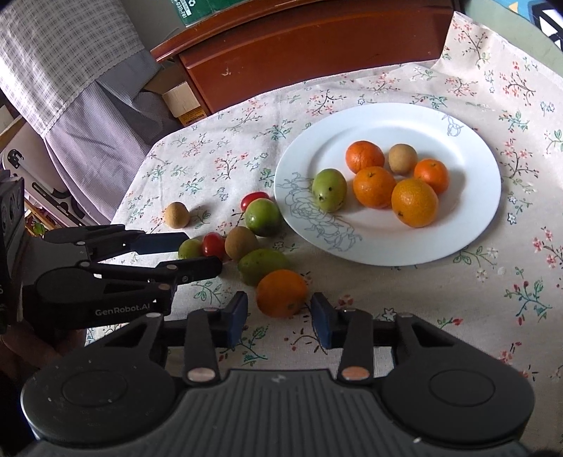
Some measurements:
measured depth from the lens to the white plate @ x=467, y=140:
7 in
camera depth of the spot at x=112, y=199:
23 in
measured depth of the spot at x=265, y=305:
6 in
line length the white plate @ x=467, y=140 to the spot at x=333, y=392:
10 in
